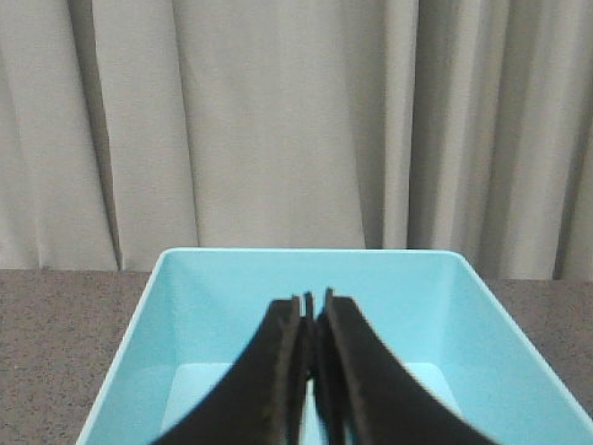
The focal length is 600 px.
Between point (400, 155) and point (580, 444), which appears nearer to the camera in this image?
point (580, 444)

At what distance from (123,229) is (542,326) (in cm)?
44.3

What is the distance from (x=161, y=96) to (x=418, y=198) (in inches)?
12.00

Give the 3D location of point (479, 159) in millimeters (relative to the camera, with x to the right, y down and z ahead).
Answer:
(205, -71, 670)

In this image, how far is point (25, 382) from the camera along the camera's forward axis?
485mm

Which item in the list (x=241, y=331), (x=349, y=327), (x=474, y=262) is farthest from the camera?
(x=474, y=262)

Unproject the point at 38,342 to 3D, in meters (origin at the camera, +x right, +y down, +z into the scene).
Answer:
(-0.225, 0.104, 0.541)

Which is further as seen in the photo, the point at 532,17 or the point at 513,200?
the point at 513,200

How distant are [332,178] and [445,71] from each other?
6.44 inches

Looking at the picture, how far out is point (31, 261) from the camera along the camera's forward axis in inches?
26.77

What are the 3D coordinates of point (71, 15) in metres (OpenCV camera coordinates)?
(-0.219, -0.202, 0.590)

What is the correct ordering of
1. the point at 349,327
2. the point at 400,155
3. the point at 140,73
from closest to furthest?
1. the point at 349,327
2. the point at 140,73
3. the point at 400,155

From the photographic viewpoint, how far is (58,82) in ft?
1.941

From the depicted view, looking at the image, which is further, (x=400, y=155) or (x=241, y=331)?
(x=400, y=155)

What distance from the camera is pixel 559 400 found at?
30.6 centimetres

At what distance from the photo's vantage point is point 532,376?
33.8 cm

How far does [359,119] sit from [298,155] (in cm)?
7.5

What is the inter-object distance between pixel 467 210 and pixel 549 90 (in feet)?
0.515

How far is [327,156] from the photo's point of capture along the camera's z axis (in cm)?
63.5

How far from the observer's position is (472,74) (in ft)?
2.002

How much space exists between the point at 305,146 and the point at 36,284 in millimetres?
316

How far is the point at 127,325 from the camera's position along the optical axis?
0.567m

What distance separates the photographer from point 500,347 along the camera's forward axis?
1.267ft
